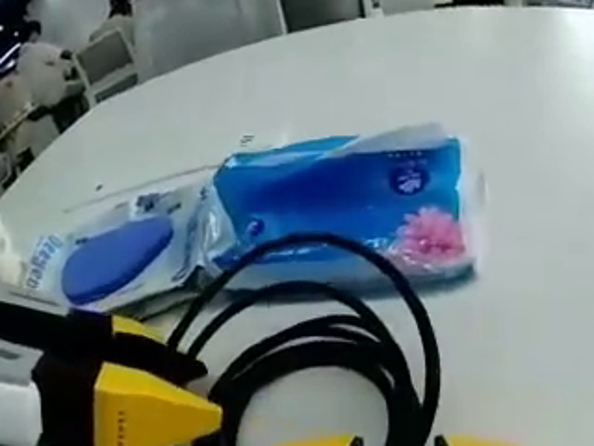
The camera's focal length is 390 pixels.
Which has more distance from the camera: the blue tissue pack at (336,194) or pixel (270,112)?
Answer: pixel (270,112)
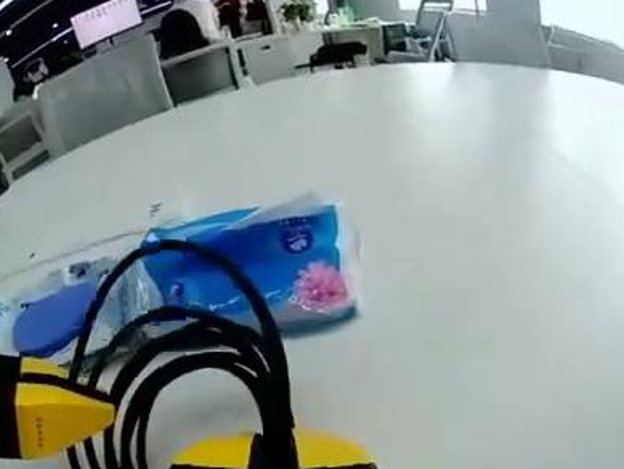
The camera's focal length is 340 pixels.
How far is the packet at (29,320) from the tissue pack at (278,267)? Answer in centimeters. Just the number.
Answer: 24.4
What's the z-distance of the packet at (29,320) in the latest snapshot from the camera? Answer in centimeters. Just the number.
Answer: 22.8
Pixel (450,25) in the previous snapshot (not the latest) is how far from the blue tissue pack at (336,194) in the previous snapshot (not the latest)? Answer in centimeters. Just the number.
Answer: 60.0
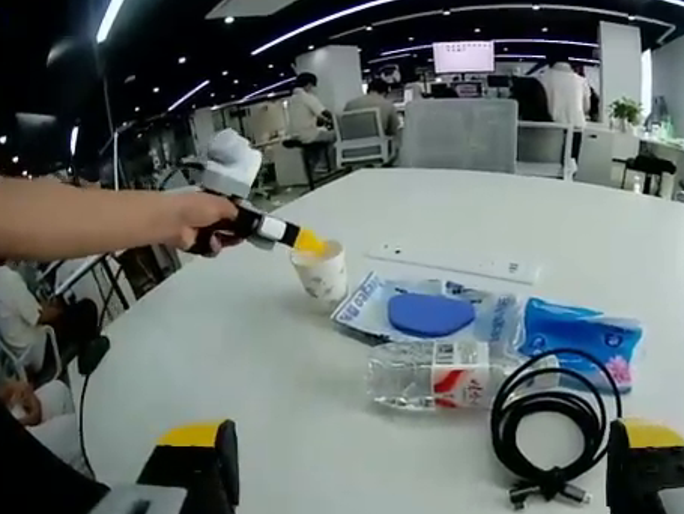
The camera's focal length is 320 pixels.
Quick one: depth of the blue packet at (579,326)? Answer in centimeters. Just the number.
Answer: 25.2
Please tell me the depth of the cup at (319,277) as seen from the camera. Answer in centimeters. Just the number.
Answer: 42.7
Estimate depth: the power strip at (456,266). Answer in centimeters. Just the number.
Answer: 48.8
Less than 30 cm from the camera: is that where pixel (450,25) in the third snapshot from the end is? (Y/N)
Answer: N
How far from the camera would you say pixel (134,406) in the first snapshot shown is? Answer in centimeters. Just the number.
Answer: 10.1
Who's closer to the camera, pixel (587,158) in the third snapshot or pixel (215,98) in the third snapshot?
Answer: pixel (587,158) in the third snapshot
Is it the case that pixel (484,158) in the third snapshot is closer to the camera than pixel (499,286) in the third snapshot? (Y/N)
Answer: N
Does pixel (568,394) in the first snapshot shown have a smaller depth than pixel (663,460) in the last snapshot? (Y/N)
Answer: N
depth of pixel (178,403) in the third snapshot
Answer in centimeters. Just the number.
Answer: 35.1
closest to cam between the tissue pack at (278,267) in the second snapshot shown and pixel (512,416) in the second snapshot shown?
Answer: pixel (512,416) in the second snapshot shown
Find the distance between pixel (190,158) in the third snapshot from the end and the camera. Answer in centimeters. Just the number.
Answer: 40.7
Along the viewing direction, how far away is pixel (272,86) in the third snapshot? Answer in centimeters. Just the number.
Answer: 565.3
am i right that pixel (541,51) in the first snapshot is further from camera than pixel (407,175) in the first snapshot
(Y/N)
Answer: Y
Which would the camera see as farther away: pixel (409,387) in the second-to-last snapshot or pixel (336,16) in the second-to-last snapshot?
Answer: pixel (336,16) in the second-to-last snapshot
